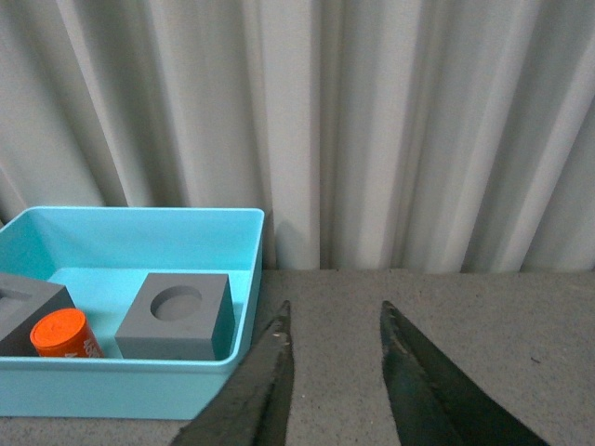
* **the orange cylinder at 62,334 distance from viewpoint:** 33.5 cm
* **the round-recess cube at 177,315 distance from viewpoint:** 37.0 cm
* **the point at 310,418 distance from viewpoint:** 35.2 cm
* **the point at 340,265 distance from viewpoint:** 57.3 cm
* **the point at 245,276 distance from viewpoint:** 52.5 cm
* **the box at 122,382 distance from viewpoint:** 30.7 cm
